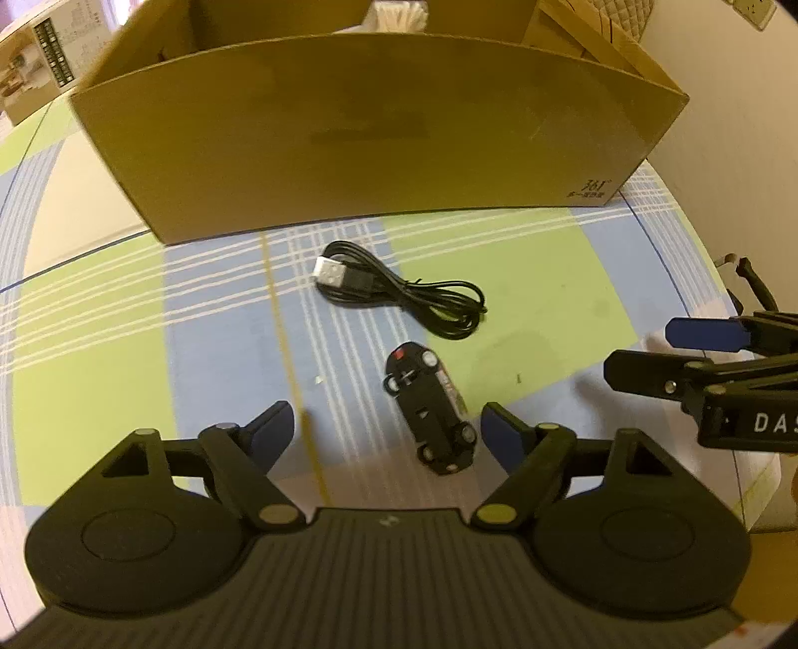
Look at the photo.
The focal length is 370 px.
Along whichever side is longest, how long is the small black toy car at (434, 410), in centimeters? approximately 6.8 centimeters
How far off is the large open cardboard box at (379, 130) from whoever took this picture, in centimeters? approximately 16.0 centimeters
